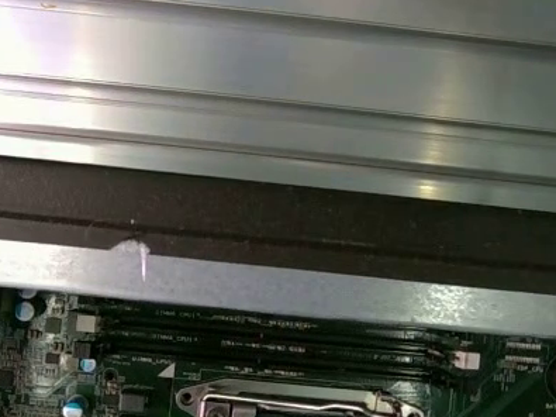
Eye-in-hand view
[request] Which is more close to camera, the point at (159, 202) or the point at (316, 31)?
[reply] The point at (159, 202).
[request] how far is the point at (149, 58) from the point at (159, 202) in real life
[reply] 0.195 m.
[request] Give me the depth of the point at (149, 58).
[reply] 0.254 m.
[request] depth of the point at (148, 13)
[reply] 0.254 m.
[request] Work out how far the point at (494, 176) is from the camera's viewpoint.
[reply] 0.271 m.
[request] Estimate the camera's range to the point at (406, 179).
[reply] 0.268 m.
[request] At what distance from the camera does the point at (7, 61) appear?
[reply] 0.247 m.
